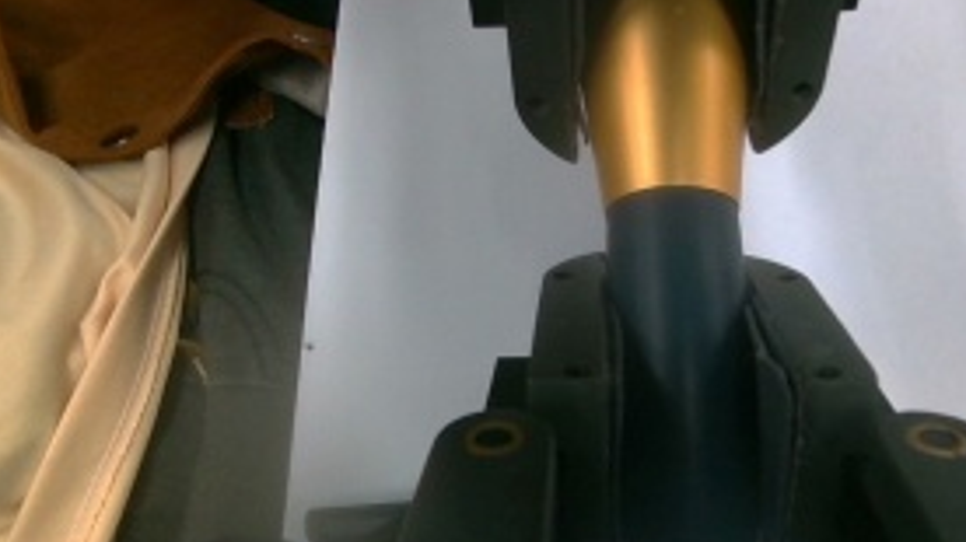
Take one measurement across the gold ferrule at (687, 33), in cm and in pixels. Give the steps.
Actual size: about 1.8 cm
Edge pixels: (589, 33), (743, 33)
Size in the image = 743 - 589 = 154 px
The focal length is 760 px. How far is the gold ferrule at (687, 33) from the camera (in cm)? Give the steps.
Distance = focal length * actual size / size in the image = 760 * 1.8 / 154 = 8.9 cm
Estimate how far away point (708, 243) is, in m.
0.082
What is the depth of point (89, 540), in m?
0.229
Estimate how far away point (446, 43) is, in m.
0.218
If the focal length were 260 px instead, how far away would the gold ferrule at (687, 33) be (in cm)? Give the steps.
Distance = focal length * actual size / size in the image = 260 * 1.8 / 154 = 3.0 cm
